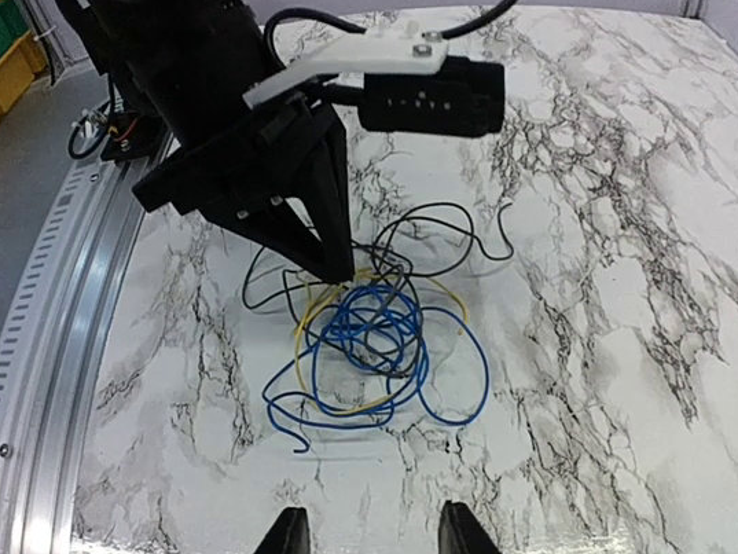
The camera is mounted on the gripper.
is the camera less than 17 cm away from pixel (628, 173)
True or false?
False.
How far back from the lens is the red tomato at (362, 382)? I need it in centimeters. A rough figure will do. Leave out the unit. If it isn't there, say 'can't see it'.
can't see it
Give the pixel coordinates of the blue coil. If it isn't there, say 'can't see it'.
(356, 325)
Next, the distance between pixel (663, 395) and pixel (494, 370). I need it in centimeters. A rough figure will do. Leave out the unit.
11
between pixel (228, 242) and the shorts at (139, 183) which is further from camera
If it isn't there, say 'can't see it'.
can't see it
